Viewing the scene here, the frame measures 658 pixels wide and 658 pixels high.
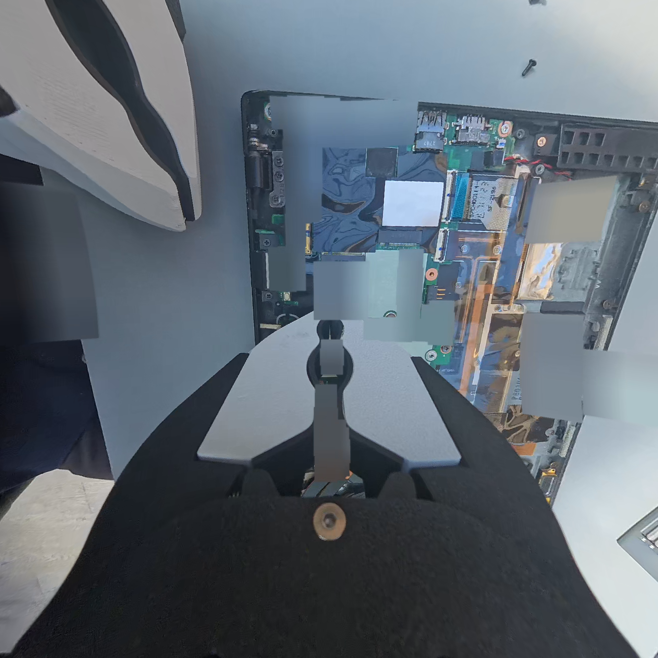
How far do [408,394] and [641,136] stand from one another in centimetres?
18.2

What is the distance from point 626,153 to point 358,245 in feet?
0.47

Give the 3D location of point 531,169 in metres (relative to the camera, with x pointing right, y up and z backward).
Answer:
(0.099, 0.078, -0.136)

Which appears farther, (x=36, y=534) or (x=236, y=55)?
(x=36, y=534)

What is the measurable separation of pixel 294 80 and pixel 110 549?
170 mm

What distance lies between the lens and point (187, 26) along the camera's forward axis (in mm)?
115

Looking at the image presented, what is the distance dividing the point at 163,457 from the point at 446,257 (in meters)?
0.14

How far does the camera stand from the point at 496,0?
12.1 centimetres

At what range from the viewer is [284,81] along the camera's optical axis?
0.12 meters

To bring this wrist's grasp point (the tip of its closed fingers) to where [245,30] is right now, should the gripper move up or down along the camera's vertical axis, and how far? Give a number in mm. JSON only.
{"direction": "up", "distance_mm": 118}

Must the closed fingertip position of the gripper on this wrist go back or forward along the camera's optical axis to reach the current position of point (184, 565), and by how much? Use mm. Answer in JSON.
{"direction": "back", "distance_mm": 100}

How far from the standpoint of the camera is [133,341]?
0.507 ft

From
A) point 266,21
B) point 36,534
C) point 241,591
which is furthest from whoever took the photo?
point 36,534

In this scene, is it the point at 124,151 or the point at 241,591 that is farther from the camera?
the point at 124,151

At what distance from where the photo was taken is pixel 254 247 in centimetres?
13.5

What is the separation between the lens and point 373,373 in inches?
3.48

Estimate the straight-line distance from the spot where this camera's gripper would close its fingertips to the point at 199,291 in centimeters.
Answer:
7.1

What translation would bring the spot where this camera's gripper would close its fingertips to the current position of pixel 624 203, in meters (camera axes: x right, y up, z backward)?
(0.157, 0.058, -0.002)

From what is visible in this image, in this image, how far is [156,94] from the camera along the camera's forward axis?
8.8 cm

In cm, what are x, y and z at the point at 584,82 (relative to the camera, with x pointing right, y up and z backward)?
(12.4, 11.9, -13.3)

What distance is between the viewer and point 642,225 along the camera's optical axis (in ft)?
0.50

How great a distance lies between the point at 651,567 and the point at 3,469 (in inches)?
21.56

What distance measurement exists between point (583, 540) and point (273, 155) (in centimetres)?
37.5

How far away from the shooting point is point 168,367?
0.528 ft

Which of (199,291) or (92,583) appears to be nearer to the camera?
(92,583)

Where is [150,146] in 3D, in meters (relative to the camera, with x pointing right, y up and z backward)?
(-0.064, 0.066, -0.099)

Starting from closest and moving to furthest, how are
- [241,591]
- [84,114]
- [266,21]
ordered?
[241,591] → [84,114] → [266,21]
